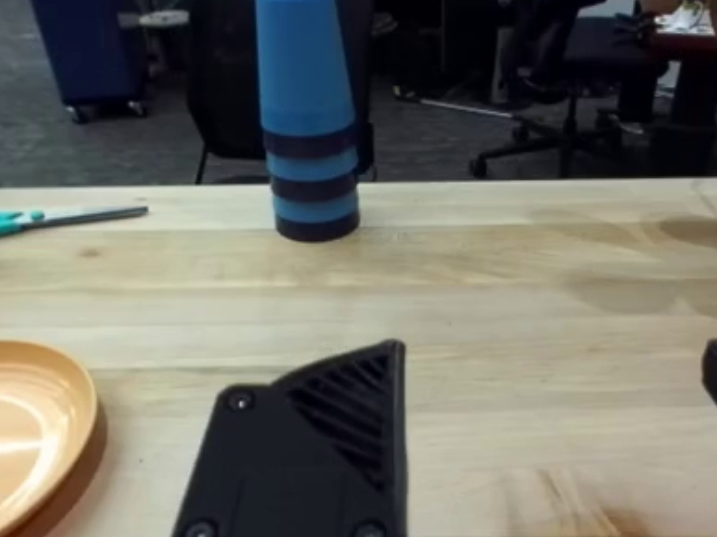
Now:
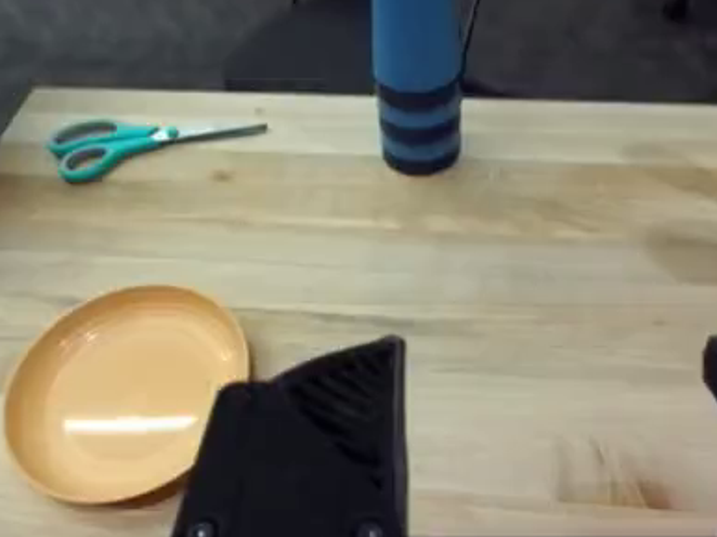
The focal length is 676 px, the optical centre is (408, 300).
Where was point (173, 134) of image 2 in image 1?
[37, 218]
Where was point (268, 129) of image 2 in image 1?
[148, 211]
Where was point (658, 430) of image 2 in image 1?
[616, 452]
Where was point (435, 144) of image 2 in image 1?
[333, 202]
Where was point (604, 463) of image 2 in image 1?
[559, 494]
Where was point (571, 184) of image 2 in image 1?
[479, 241]
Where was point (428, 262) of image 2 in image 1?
[328, 313]
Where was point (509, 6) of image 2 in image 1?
hidden
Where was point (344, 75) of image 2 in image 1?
hidden
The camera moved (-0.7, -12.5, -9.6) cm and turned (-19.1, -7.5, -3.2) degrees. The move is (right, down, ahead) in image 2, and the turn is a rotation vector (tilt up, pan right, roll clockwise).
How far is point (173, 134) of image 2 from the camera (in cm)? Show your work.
Match in image 1: (37, 218)
Lens distortion: small
Without the rotation = (37, 218) rotated by (19.1, 7.5, 3.2) degrees = (125, -37)
Parallax in y = -37 - 134 = -171 px
Pixels from centre = -37 - 300 = -337 px
Depth = (focal length * move down - pixels from centre * move ahead) / parallax = (676 * (-12.5) - (-337) * (-9.6)) / (-171) = (-8450 - 3235.2) / (-171) = -11685.2 / (-171) = 68.3 cm
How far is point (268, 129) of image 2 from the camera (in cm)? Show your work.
Match in image 1: (148, 211)
Lens distortion: small
Without the rotation = (148, 211) rotated by (19.1, 7.5, 3.2) degrees = (236, -43)
Parallax in y = -43 - 129 = -172 px
Pixels from centre = -43 - 300 = -343 px
Depth = (focal length * move down - pixels from centre * move ahead) / parallax = (676 * (-12.5) - (-343) * (-9.6)) / (-172) = (-8450 - 3292.8) / (-172) = -11742.8 / (-172) = 68.3 cm
